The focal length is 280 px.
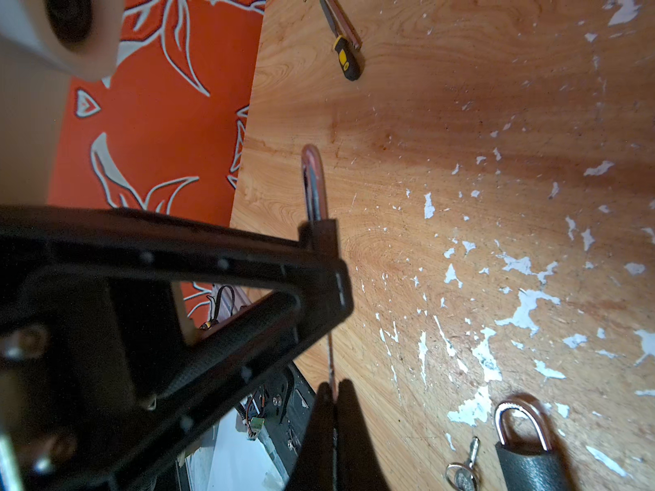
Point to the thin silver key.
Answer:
(331, 357)

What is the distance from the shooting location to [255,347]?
6.9cm

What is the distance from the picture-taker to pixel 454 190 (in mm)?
205

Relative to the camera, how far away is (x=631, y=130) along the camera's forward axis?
0.131m

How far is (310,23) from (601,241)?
0.425m

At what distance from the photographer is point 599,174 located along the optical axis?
0.140 m

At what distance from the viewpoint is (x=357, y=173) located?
29.4cm

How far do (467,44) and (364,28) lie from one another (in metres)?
0.142

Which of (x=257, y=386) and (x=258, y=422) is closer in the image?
(x=257, y=386)

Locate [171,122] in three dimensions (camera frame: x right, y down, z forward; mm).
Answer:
(-311, -232, 557)

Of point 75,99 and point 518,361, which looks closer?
point 518,361

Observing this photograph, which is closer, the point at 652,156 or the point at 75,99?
the point at 652,156

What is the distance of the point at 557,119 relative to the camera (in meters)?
0.156

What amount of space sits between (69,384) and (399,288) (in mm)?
216

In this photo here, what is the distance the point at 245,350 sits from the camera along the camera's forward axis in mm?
70

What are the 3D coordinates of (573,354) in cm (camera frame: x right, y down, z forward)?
(13.4, 5.6, 14.6)

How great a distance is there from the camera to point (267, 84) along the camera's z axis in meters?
0.502

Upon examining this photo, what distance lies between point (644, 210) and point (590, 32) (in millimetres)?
97
